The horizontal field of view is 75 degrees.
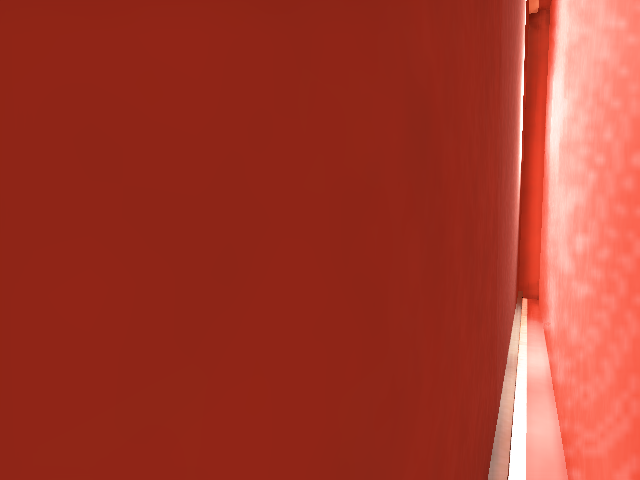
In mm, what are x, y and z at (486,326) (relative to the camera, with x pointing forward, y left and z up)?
(1169, -464, -241)

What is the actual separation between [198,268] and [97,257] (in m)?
0.04

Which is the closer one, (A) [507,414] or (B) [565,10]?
(A) [507,414]

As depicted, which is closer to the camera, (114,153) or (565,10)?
(114,153)

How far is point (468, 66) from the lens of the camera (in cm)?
67.1

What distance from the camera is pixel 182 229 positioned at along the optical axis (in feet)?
0.42

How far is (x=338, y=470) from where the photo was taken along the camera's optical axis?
0.24 m

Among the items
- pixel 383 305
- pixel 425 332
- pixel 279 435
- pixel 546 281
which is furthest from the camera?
pixel 546 281

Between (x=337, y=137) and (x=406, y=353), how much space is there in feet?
0.75

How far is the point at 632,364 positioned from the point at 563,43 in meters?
2.90

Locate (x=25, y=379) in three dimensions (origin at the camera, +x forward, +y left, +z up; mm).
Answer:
(89, 62, -30)

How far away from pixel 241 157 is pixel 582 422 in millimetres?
1580

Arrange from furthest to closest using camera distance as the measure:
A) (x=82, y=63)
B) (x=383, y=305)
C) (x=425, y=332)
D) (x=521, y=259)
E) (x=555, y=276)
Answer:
(x=521, y=259)
(x=555, y=276)
(x=425, y=332)
(x=383, y=305)
(x=82, y=63)

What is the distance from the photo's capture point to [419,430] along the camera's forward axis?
1.437 feet

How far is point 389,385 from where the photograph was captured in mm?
333

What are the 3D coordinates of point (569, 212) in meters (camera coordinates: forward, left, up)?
(2.017, -1.198, 0.132)

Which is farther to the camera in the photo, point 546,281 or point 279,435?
point 546,281

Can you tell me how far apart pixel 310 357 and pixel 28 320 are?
0.452ft

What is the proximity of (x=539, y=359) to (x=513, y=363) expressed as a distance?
0.67 m

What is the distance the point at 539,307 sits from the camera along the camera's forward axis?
5.50m

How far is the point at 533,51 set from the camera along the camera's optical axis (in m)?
6.13

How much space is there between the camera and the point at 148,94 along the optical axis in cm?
11.5

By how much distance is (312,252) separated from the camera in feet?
0.68
